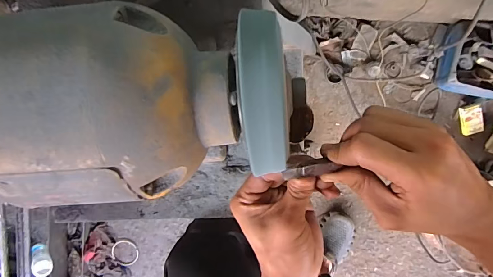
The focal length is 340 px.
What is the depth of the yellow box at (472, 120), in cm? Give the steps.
Edge pixels: (468, 105), (474, 135)
Physical size ~ 9.7 cm
Size in pixels = sqrt((474 - 468)**2 + (135 - 105)**2) = 31 px
Distance from the camera = focal length * physical size / size in pixels = 340 * 9.7 / 31 = 106.4 cm
